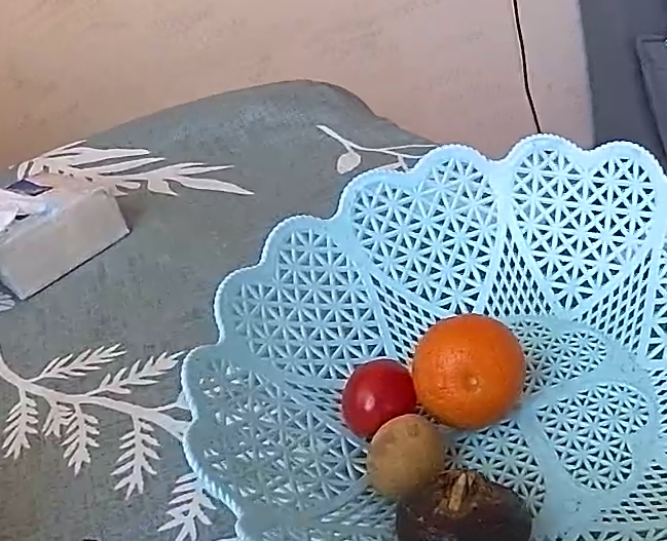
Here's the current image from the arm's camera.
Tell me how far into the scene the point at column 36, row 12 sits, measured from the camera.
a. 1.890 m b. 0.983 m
b. 0.983 m
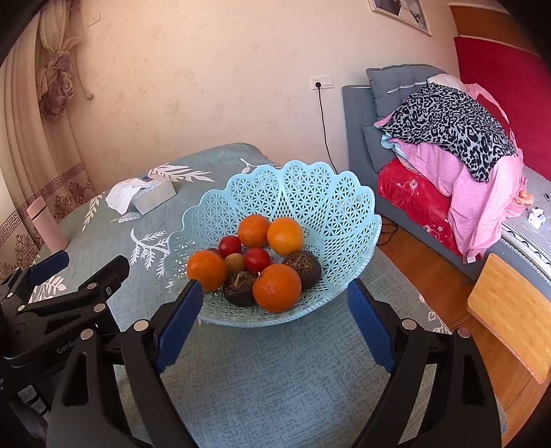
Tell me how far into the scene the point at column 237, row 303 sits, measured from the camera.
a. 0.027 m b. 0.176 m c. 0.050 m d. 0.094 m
b. 0.176 m
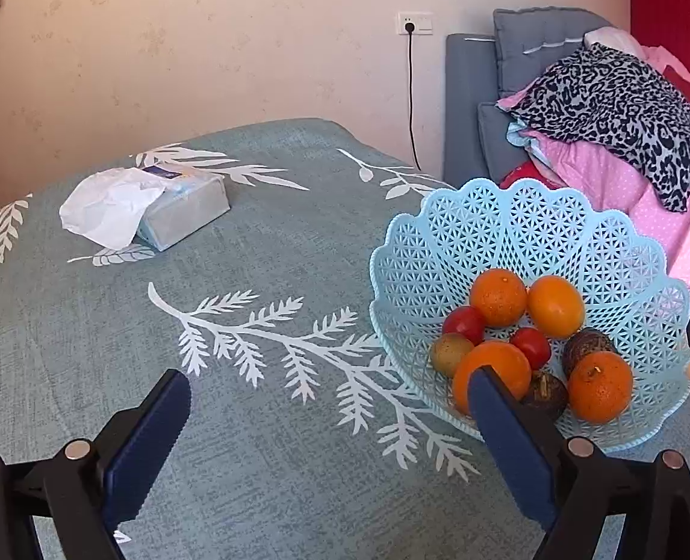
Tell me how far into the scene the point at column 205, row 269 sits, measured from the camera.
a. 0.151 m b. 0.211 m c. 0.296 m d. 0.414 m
c. 0.296 m
